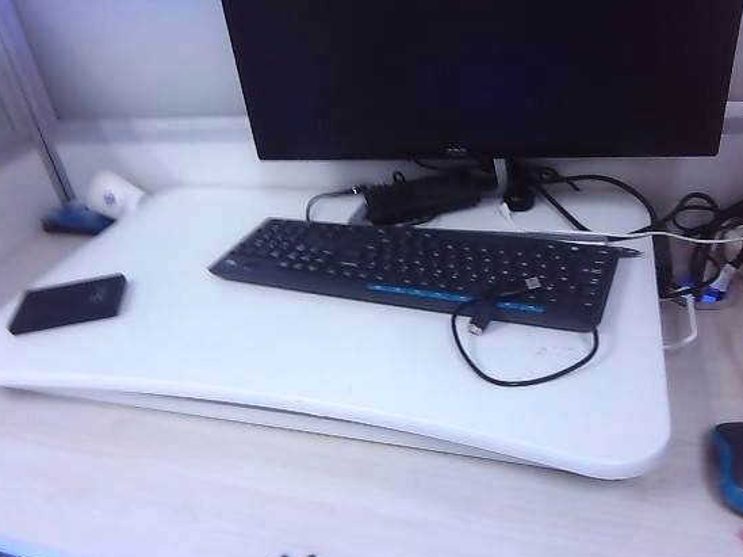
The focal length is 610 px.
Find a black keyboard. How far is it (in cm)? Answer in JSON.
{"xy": [435, 270], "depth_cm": 64.9}
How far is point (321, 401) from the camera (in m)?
0.537
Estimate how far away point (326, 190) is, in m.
0.928
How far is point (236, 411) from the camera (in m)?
0.593
